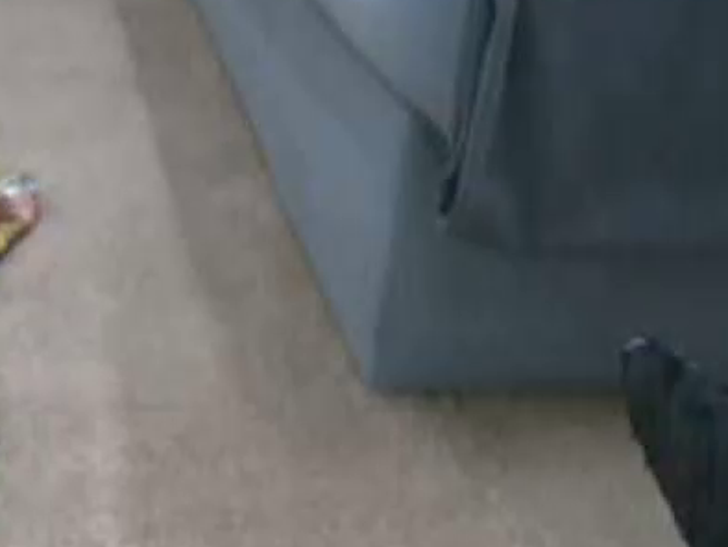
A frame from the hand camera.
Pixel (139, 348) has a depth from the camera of 706 mm.
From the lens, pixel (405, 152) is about 633 mm away.
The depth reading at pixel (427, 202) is 642 mm.
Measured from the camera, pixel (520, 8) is 540 mm away.
